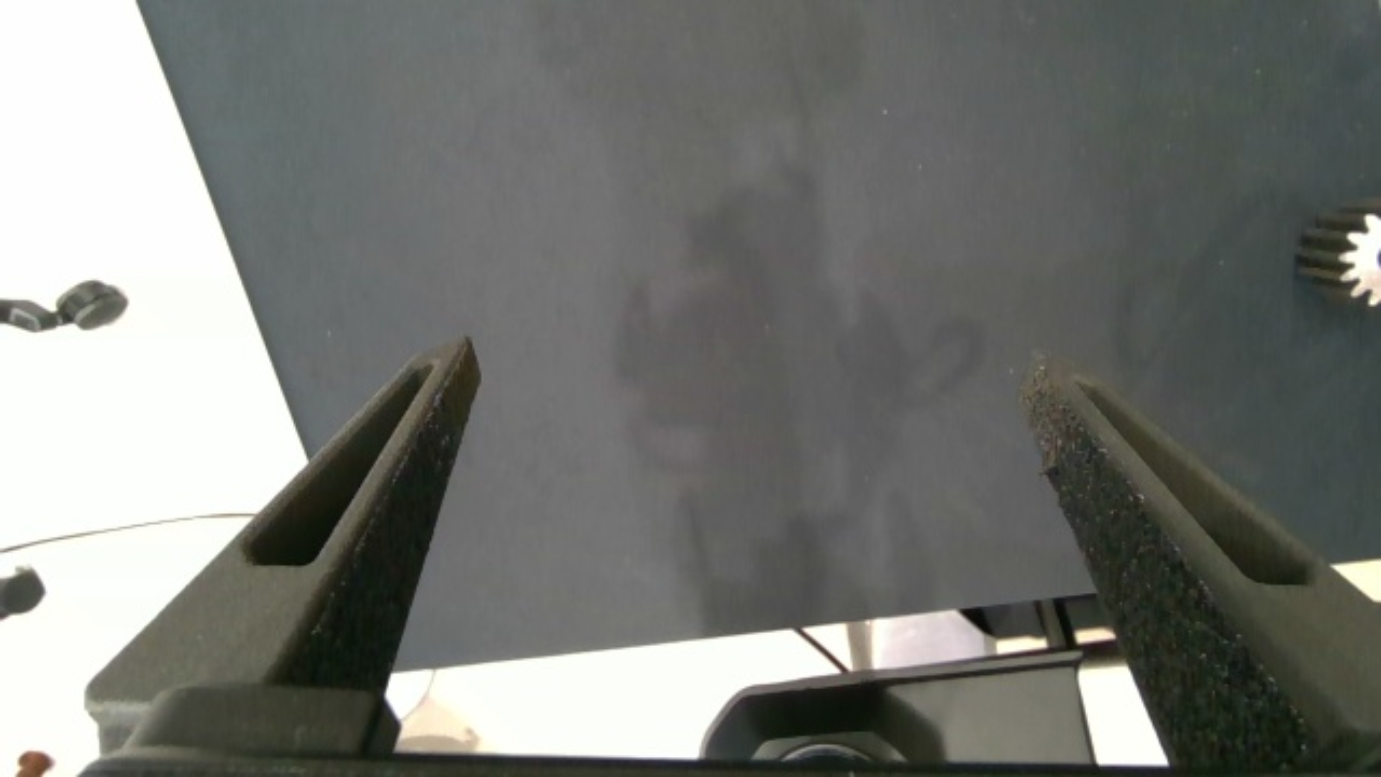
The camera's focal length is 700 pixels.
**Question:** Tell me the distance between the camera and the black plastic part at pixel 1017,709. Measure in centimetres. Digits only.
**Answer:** 41.3

